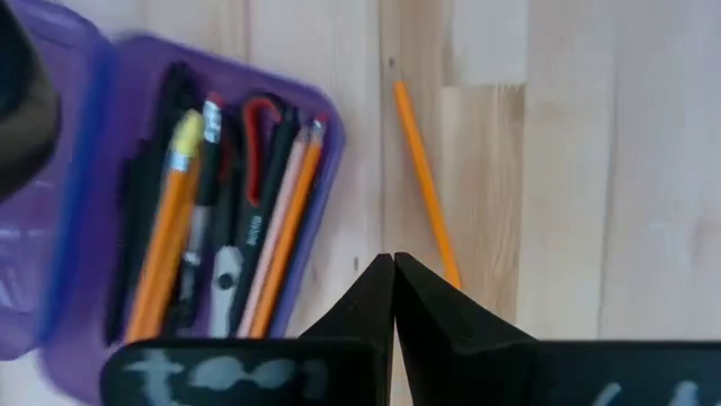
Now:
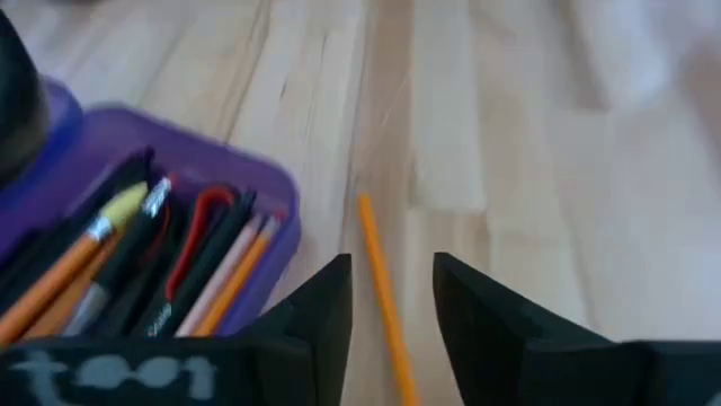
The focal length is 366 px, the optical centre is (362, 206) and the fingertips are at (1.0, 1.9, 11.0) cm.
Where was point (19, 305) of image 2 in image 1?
[154, 237]
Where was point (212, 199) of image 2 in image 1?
[257, 108]
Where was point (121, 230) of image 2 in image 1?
[196, 157]
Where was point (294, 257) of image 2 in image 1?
[343, 157]
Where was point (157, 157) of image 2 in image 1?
[189, 67]
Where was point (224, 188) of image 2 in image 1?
[265, 98]
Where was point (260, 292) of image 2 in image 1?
[323, 195]
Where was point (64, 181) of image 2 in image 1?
[124, 108]
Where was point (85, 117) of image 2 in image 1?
[117, 49]
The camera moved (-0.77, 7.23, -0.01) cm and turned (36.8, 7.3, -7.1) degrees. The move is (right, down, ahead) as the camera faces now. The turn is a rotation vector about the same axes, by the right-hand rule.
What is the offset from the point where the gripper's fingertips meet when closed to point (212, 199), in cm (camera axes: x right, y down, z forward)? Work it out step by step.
In image 1: (257, 108)
Lens distortion: small
Without the rotation = (257, 108) rotated by (-36.8, -7.3, 7.1) degrees = (198, 336)
Parallax in y = 336 - 199 = 137 px
Pixels from centre = 336 - 206 = 130 px
Depth = (focal length * move down - pixels from centre * move ahead) / parallax = (366 * 7.23 - 130 * (-0.01)) / 137 = (2646.18 - (-1.3)) / 137 = 2647.48 / 137 = 19.3 cm
Right of the camera = (x - centre x) * depth / focal length = (212 - 362) * 19.3 / 366 = -7.9 cm
Down from the camera = (y - centre y) * depth / focal length = (199 - 206) * 19.3 / 366 = -0.4 cm
From the fingertips = (right, down, depth) - fingertips = (-7.9, -0.4, 19.3) - (1.0, 1.9, 11.0) = (-8.9, -2.3, 8.3) cm
If I closed now, would that point be between the fingertips? no
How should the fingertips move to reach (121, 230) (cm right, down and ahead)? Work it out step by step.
In image 1: (196, 157)
Lens distortion: small
Without the rotation = (196, 157) rotated by (-36.8, -7.3, 7.1) degrees = (103, 386)
Parallax in y = 386 - 230 = 156 px
Pixels from centre = 386 - 206 = 180 px
Depth = (focal length * move down - pixels from centre * move ahead) / parallax = (366 * 7.23 - 180 * (-0.01)) / 156 = (2646.18 - (-1.8)) / 156 = 2647.98 / 156 = 17.0 cm
Right of the camera ≈ -11.4 cm
Down from the camera ≈ 1.1 cm
From the fingertips = (right, down, depth) - fingertips = (-11.4, 1.1, 17.0) - (1.0, 1.9, 11.0) = (-12.4, -0.8, 6.0) cm
If I closed now, would that point be between the fingertips? no
